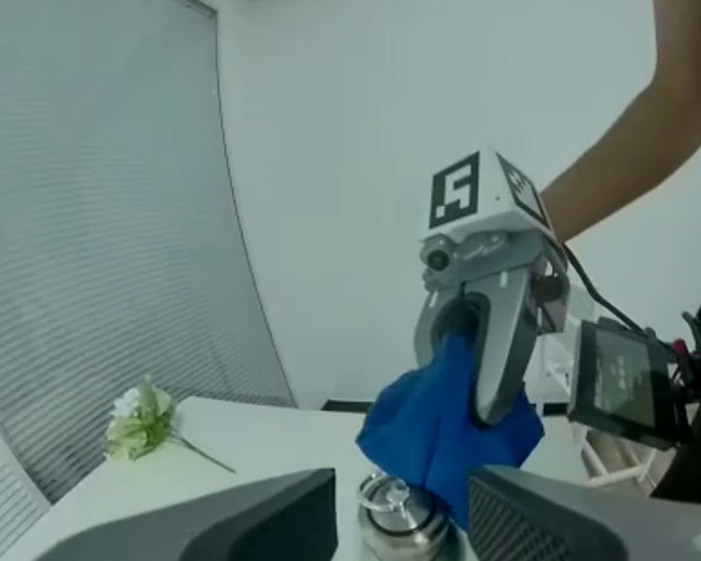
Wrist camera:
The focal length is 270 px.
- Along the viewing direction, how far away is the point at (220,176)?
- 1156 mm.
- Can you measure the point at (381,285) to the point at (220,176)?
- 834 mm.
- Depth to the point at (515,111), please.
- 843 mm.
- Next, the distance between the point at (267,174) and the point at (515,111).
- 1006 mm.
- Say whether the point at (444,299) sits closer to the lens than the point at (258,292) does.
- Yes.
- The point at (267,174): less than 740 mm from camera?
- No.
